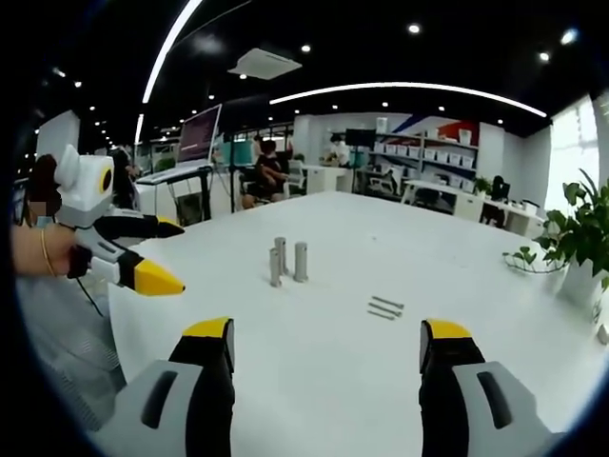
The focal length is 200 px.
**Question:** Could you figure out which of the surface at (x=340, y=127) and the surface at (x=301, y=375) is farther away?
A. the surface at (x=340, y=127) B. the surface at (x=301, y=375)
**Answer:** A. the surface at (x=340, y=127)

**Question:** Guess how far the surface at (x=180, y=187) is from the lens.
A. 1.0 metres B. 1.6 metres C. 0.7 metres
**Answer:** B. 1.6 metres

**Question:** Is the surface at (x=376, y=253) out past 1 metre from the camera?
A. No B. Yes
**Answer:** A. No

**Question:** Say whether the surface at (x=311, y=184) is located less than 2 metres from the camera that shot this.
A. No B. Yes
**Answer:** A. No

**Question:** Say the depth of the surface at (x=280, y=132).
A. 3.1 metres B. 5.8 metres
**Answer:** B. 5.8 metres

